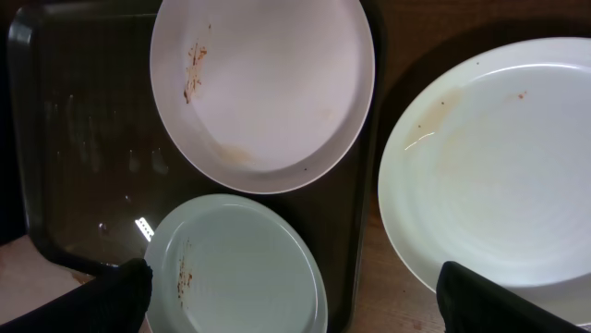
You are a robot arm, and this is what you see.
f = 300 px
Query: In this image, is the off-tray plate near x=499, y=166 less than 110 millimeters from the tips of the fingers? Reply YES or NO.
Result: NO
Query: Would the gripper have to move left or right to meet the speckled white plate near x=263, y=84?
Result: left
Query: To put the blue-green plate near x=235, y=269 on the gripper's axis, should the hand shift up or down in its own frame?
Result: down
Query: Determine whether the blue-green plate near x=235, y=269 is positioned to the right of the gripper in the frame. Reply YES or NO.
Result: NO
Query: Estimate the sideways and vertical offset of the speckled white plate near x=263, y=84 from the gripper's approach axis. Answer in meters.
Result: left: 0.026 meters, then up: 0.028 meters
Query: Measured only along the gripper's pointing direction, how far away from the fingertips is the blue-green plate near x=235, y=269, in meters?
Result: approx. 0.153 meters
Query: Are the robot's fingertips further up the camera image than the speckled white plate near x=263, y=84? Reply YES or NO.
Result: NO
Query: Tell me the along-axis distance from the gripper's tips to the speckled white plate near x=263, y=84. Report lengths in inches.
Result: approx. 7.4 inches
